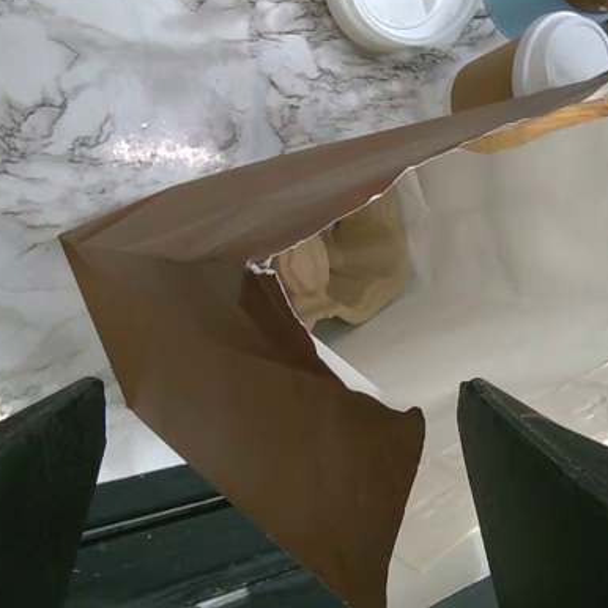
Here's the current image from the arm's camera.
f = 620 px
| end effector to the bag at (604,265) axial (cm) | 12 |
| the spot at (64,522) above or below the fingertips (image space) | below |
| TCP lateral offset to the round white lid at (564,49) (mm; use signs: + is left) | -172 |
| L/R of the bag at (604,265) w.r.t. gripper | right |
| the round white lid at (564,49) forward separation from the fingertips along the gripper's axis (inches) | 12 |
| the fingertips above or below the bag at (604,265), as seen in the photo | below |
